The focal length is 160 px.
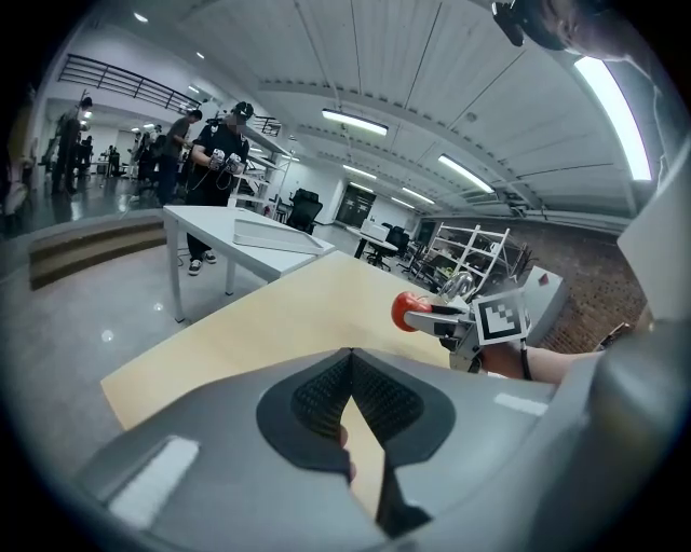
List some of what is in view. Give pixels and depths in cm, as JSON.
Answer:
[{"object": "apple", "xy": [401, 307], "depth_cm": 29.9}]

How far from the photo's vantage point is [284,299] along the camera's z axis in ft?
1.195

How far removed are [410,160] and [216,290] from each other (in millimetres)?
4690

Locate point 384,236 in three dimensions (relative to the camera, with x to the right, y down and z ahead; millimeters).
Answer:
(619, -577, 2653)

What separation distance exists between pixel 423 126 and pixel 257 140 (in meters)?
3.087

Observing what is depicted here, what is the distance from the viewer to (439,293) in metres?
0.741

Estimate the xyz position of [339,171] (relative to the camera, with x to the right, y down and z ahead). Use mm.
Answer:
(-281, -3338, 4969)

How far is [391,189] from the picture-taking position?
490.1 cm

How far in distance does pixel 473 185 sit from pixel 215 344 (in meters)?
4.840

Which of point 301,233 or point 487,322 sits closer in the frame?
point 487,322

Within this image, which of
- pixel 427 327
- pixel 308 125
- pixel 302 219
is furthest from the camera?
pixel 308 125

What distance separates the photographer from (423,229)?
4.933 m

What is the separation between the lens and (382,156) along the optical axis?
11.945 ft

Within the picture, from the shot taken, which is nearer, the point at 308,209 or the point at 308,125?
the point at 308,209

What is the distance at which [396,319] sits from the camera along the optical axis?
0.997ft

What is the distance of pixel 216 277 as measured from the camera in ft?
4.811

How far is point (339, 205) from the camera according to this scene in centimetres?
539.3

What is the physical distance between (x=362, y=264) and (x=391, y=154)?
4.142 metres
